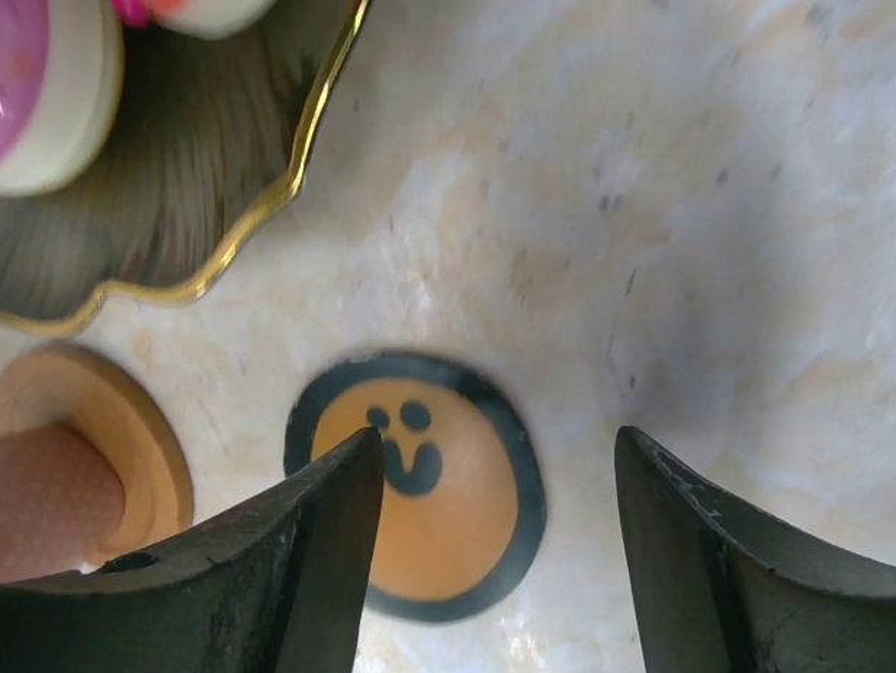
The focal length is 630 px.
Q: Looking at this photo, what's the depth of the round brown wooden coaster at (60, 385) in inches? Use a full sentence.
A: Looking through the camera, the round brown wooden coaster at (60, 385) is about 8.5 in away.
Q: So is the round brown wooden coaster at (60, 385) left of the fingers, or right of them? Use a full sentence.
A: Relative to the gripper, the round brown wooden coaster at (60, 385) is on the left.
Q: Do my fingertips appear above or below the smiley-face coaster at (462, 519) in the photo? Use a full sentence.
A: The fingertips appear above the smiley-face coaster at (462, 519) in the photo.
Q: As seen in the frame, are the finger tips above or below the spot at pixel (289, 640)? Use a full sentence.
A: The finger tips appear above the spot at pixel (289, 640) in the frame.
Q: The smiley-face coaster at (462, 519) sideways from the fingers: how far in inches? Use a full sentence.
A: The sideways correction needed to align the end effector with the smiley-face coaster at (462, 519) is 0.4 in left.
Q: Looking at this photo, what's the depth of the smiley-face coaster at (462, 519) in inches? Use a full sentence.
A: The smiley-face coaster at (462, 519) has a depth from the camera of 7.0 in.
